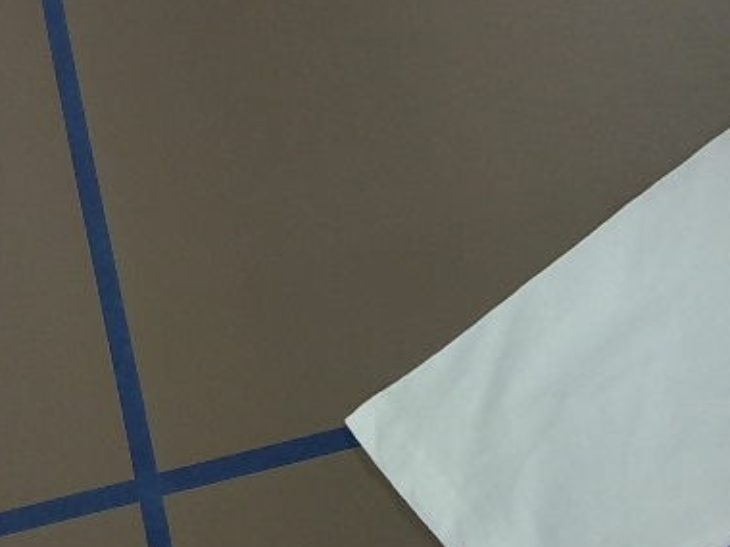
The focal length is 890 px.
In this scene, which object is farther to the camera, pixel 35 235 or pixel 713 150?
pixel 713 150

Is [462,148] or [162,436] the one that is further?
[462,148]

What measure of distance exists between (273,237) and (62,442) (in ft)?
0.428

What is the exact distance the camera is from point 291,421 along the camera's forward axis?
388 millimetres

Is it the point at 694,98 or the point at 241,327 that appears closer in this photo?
the point at 241,327

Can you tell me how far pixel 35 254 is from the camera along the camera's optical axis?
40.2cm

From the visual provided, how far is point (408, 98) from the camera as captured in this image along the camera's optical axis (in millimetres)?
432

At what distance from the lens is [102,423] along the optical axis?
383 millimetres

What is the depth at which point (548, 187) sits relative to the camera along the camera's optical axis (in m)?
0.423

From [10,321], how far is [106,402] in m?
0.058

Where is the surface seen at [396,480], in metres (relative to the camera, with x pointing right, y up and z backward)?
(0.013, -0.089, -0.381)

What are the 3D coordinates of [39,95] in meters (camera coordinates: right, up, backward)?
(-0.156, 0.086, -0.423)

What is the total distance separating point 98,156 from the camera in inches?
16.39

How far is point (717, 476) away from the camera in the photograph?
1.276ft

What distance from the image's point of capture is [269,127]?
424 millimetres

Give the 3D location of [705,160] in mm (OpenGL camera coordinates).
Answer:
(159, 53, -429)

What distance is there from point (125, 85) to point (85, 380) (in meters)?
0.144

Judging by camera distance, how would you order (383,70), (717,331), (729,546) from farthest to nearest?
1. (383,70)
2. (717,331)
3. (729,546)

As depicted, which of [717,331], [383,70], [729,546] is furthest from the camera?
[383,70]

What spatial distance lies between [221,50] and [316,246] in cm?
10.9

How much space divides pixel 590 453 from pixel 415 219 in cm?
12.9

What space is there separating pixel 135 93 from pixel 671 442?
29.2 centimetres

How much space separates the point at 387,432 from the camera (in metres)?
0.386
